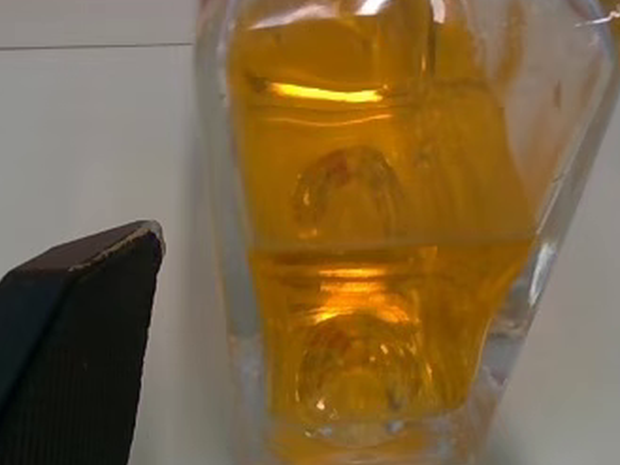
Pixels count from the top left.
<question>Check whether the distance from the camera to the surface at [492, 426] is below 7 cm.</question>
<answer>No.</answer>
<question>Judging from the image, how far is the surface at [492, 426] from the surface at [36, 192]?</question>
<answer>14.0 cm</answer>
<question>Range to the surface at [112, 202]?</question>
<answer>About 21.5 cm.</answer>
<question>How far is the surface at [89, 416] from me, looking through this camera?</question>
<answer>Roughly 7.7 cm.</answer>
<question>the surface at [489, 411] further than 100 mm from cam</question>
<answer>Yes.</answer>
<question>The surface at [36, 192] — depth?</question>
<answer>Somewhere near 21.8 cm.</answer>
